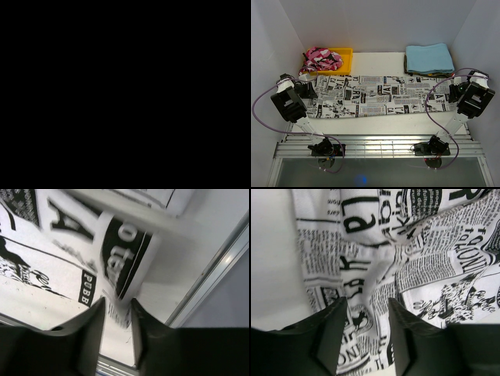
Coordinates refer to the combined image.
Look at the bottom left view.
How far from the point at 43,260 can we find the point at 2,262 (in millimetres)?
74

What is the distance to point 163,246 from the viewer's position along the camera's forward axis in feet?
0.442

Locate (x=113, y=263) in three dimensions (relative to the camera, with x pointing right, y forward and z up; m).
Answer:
(-0.011, 0.149, 0.021)

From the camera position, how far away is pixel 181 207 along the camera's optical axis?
11.3 centimetres

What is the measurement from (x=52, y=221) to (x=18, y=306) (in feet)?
0.697

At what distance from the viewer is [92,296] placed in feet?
0.640

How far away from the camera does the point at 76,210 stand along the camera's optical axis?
132 millimetres

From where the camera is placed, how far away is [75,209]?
0.132 metres

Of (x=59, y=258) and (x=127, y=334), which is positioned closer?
(x=59, y=258)

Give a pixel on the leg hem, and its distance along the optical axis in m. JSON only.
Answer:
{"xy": [124, 267], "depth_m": 0.147}

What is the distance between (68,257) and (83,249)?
0.085 ft

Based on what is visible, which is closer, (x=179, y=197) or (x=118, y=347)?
(x=179, y=197)

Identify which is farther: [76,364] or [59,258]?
[59,258]

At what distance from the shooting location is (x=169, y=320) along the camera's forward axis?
192 mm

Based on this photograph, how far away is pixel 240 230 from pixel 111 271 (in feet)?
0.367

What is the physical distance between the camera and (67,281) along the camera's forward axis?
19.2 cm

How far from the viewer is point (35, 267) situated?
0.640 feet

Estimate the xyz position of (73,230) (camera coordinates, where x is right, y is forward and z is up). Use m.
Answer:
(-0.049, 0.144, 0.052)
